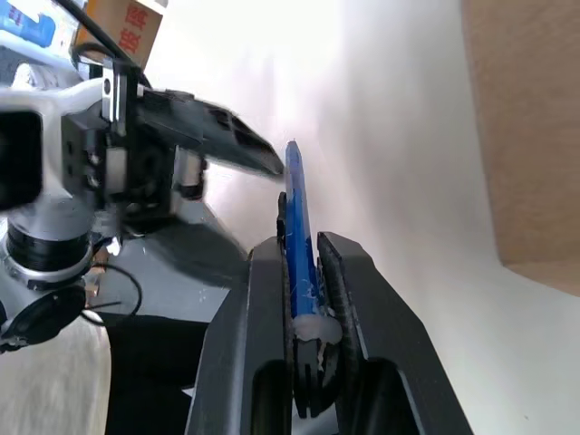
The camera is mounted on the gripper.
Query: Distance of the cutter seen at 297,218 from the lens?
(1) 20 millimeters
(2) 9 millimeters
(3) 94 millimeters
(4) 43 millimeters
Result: (3)
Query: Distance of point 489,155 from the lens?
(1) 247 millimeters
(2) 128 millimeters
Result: (2)
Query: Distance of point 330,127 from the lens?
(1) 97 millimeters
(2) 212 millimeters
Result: (2)
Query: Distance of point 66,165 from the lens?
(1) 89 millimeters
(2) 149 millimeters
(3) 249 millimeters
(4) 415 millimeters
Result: (2)
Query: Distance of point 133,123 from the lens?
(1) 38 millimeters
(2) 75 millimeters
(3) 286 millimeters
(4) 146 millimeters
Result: (4)
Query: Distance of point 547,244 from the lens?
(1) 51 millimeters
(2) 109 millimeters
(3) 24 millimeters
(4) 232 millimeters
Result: (2)
